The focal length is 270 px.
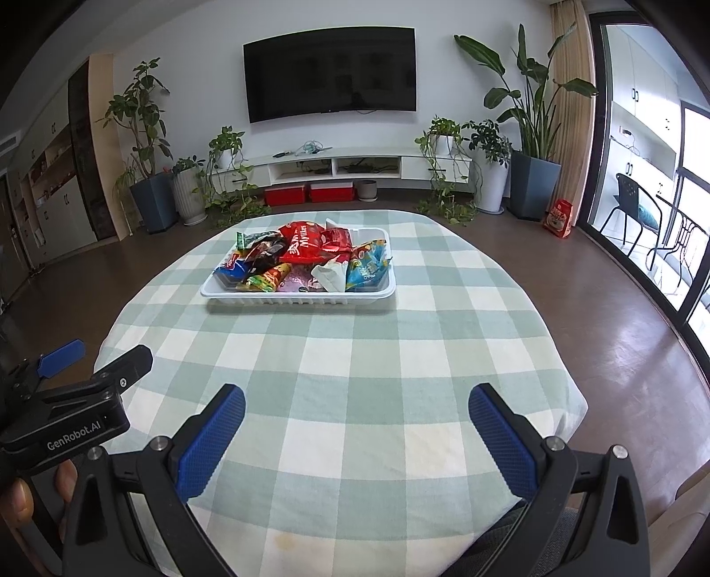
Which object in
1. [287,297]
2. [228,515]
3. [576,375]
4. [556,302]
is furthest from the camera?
[556,302]

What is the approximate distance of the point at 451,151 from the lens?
5.464ft

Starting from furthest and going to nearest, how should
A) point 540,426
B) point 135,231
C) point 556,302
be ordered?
point 135,231
point 556,302
point 540,426

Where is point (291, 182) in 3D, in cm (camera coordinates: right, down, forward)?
(-50.4, -98.7, 194.0)

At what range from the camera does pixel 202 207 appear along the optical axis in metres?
1.952

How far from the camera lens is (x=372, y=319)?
338 mm

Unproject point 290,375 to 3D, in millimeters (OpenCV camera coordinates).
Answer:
(-69, 71, 275)

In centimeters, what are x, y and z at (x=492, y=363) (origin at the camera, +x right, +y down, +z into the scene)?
(15.2, 6.1, 27.2)

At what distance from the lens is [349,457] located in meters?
0.205

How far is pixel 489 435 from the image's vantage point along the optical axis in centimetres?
8.4

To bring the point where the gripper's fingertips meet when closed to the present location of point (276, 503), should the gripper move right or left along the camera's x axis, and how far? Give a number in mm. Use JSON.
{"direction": "left", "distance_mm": 65}

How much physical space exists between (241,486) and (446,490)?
17.0cm

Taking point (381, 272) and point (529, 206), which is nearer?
point (381, 272)

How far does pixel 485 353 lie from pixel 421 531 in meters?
0.202

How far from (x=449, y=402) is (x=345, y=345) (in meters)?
0.132

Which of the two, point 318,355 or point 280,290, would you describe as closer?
point 318,355

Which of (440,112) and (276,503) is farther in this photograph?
(440,112)

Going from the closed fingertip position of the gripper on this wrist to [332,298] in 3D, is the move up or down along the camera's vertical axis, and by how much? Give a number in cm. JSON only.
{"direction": "up", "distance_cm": 4.8}

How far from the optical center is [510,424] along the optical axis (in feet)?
0.240

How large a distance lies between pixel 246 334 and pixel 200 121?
2.422 metres

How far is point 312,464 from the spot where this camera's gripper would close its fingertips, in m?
0.125

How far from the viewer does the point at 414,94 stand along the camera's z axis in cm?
157.3

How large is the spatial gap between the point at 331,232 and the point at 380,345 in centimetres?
19.9

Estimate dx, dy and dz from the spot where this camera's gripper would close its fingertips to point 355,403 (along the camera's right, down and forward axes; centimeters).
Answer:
(-0.2, 5.4, 12.0)

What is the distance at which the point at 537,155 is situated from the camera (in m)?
1.472

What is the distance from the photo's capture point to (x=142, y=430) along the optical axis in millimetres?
209

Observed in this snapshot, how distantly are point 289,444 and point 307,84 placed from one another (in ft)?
7.481
